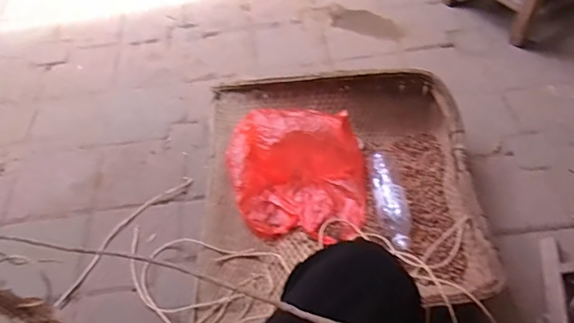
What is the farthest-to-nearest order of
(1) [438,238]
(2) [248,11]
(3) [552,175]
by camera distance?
(2) [248,11]
(3) [552,175]
(1) [438,238]

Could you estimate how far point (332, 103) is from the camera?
1203 millimetres

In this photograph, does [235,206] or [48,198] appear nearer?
[235,206]

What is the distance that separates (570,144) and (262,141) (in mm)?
720

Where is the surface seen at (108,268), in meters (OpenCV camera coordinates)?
(-0.369, 0.222, 1.040)

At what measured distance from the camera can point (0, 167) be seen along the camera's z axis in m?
1.257

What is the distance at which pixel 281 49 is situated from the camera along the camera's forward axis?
152.0 cm

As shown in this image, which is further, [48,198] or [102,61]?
[102,61]

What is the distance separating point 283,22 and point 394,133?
0.595 metres

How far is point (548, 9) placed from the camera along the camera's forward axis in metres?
1.527

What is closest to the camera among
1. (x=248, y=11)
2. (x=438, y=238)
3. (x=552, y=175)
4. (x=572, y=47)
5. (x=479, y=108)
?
(x=438, y=238)

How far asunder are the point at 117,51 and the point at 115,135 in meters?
0.314

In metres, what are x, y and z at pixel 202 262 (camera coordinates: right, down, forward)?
(-0.169, 0.201, 0.997)

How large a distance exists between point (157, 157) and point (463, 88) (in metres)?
0.794

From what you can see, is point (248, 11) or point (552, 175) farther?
point (248, 11)

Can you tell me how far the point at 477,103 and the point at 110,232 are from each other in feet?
3.019

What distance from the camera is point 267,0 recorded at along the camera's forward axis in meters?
1.638

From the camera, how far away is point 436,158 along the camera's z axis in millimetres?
1124

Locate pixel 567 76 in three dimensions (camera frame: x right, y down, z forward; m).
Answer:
(0.720, -0.219, 1.286)

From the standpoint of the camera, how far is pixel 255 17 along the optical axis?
5.282ft

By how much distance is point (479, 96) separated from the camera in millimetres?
1265

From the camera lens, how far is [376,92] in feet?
3.869

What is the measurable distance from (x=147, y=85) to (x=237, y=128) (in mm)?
396
